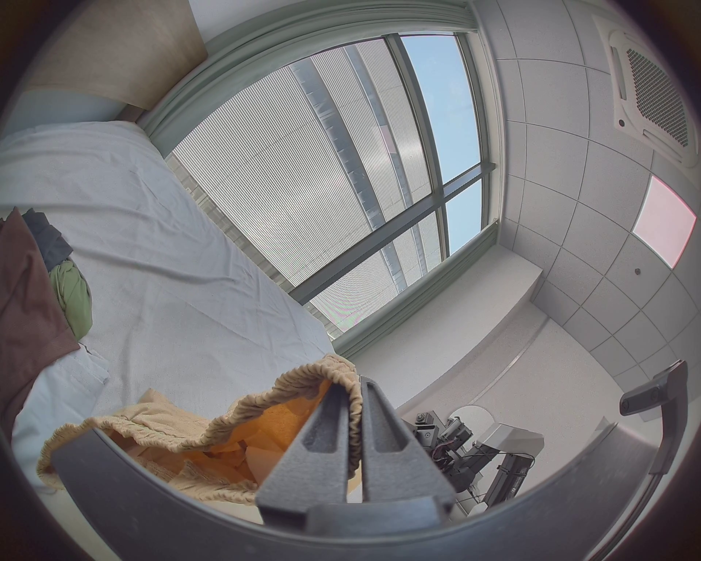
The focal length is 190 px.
In camera coordinates, the point at (517, 244) has a depth of 6.7 feet.
In this image, the depth of the point at (414, 195) is roughly 5.2 feet.
The 3D distance between the point at (517, 244) and the point at (414, 195) comes to 5.9 feet.
The additional distance from the camera to the point at (423, 186), beyond the point at (311, 337), is 1.2 feet.
